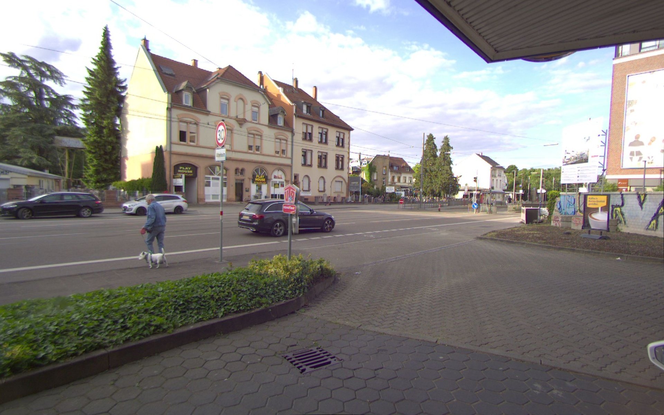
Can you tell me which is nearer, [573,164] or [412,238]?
[412,238]

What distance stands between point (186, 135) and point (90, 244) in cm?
2619

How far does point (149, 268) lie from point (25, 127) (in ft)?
240

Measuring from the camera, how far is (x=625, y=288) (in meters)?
5.77

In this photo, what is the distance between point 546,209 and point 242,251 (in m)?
20.9

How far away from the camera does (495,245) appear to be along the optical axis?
11393 millimetres

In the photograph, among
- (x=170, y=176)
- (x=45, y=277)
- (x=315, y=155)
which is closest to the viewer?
(x=45, y=277)

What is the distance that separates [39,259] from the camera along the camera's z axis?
8.24m

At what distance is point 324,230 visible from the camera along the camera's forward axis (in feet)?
51.7

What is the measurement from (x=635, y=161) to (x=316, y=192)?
1381 inches

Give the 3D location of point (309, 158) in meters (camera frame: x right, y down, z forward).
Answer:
(-3.51, -6.86, 47.51)

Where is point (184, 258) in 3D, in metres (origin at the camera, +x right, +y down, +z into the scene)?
(-3.67, 1.15, 8.36)

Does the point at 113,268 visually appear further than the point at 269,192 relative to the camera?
No

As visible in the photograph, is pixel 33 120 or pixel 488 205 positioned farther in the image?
pixel 33 120

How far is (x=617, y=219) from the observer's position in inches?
635

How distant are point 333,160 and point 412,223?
32625mm

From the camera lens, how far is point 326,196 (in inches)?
1917

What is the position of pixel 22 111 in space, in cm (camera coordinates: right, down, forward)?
(-5411, -1649, 5906)

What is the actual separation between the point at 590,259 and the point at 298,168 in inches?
1553

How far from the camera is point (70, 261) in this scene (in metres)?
8.15

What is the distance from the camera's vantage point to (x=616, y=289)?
224 inches

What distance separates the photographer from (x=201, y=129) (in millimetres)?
35106

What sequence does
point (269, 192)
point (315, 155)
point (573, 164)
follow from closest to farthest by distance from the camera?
point (573, 164), point (269, 192), point (315, 155)
